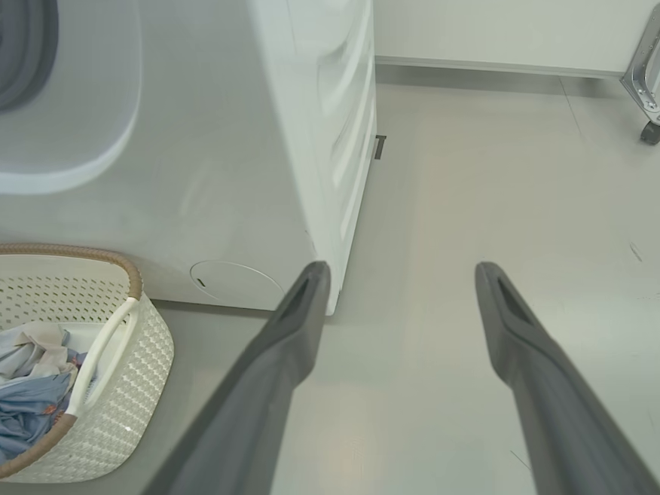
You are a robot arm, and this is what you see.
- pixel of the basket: [132, 368]
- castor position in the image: [651, 130]
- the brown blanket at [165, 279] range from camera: not in frame
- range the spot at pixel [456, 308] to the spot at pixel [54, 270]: 52.7 centimeters
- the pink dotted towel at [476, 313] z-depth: not in the image
